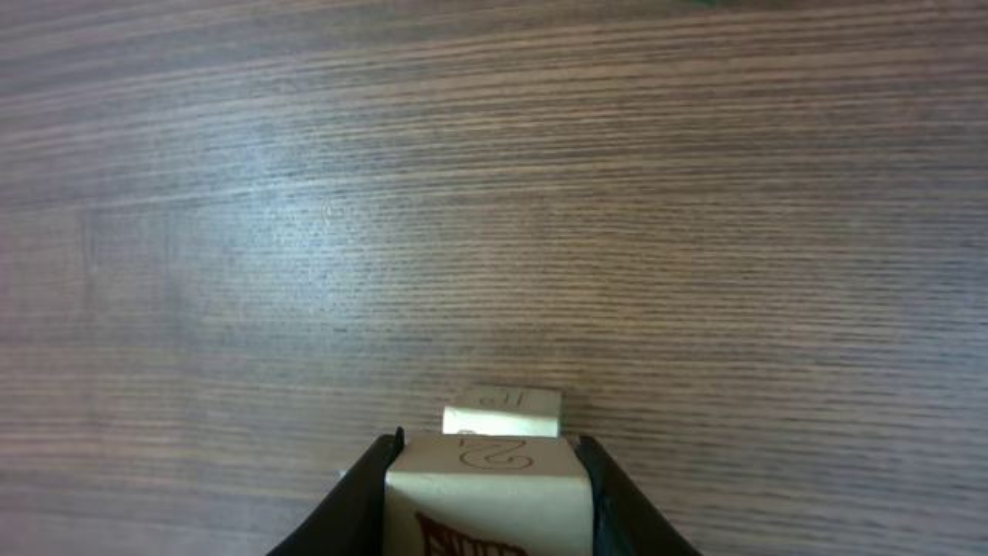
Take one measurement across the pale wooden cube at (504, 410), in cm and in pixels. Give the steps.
Real size ≈ 3.1 cm
Opposite edges: (445, 409), (559, 412)
Apparent size = √((559 − 445)² + (412 − 409)²) = 114 px
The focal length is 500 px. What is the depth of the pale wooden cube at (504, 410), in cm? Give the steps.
Distance from the camera = focal length × real size / apparent size = 500 × 3.1 / 114 = 13.6 cm
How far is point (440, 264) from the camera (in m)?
0.163
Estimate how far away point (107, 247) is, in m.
0.186
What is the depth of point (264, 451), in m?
0.176
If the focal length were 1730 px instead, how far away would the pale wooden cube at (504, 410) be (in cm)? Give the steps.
Distance from the camera = focal length × real size / apparent size = 1730 × 3.1 / 114 = 47.0 cm
